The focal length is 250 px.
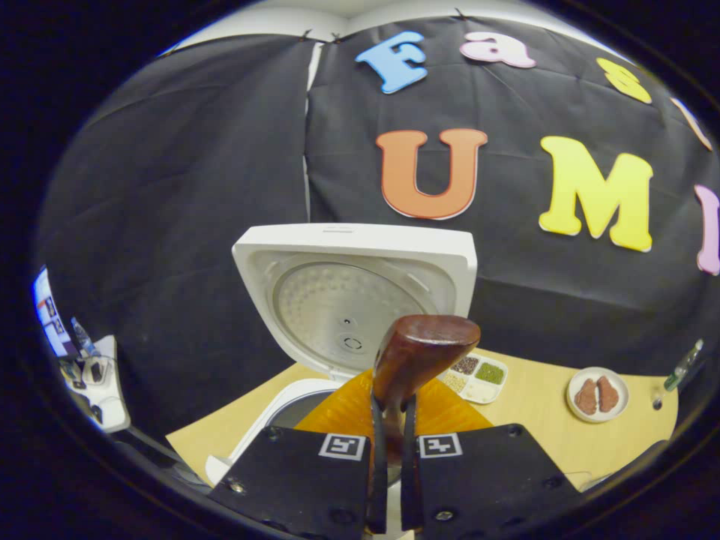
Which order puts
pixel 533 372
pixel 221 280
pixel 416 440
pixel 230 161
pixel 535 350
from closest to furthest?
pixel 416 440 → pixel 533 372 → pixel 535 350 → pixel 230 161 → pixel 221 280

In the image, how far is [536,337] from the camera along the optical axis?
54.3 cm

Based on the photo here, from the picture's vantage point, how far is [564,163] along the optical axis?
41.1cm

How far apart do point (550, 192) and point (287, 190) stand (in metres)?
0.761

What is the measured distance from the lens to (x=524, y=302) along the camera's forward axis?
1.817 ft

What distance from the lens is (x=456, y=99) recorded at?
1.553 ft

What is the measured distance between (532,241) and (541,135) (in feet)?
1.169

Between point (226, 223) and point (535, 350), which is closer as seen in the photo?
point (535, 350)

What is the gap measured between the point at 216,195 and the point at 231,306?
461 millimetres

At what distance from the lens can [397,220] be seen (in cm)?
69.3

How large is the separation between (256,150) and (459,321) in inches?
31.71

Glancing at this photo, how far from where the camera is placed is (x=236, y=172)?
659mm

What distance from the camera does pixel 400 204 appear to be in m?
0.674

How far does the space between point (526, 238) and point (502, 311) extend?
9.63 inches

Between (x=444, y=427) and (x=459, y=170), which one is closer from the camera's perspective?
(x=444, y=427)

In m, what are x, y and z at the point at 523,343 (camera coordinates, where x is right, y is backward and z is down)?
(0.480, -0.569, 0.248)

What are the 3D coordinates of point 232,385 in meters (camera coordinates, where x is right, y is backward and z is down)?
(-0.672, -0.968, 0.649)

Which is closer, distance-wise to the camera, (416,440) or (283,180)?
(416,440)

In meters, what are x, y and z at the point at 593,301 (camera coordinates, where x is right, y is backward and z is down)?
(0.633, -0.422, 0.097)

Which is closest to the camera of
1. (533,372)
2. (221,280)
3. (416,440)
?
(416,440)

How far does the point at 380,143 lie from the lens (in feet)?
2.070

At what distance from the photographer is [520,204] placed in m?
0.515

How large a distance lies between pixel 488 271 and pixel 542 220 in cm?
22.8
